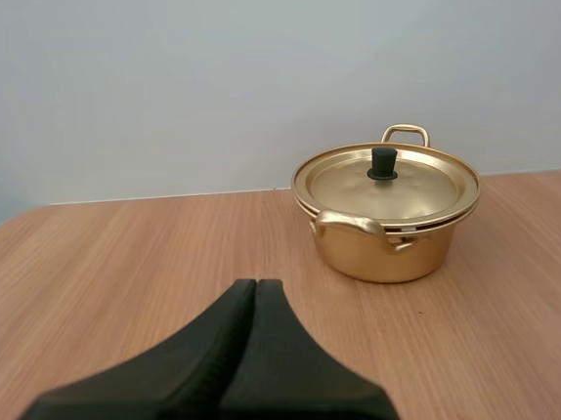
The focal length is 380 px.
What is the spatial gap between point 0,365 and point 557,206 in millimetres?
556

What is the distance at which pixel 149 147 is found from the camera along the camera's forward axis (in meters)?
0.479

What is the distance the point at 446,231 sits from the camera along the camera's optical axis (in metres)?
0.311

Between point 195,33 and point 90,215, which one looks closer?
point 195,33

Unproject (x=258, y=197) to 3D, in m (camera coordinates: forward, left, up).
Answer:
(0.497, 0.028, 0.016)

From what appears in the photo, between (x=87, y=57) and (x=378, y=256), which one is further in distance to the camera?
(x=87, y=57)

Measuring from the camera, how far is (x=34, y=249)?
42.9 cm

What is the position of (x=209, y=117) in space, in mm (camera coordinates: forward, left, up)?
(461, 85, 112)

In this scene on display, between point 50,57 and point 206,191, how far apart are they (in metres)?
0.229

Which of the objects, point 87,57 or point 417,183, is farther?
point 87,57

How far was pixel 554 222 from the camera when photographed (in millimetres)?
394

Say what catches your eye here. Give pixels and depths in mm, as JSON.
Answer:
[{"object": "pot", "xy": [385, 223], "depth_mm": 285}]

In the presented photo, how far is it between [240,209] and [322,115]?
0.499 ft

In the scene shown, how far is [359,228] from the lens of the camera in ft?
0.928

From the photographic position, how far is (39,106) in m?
0.448

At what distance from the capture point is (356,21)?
40.4cm

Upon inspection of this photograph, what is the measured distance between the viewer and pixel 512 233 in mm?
383

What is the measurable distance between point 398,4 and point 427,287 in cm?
29.7
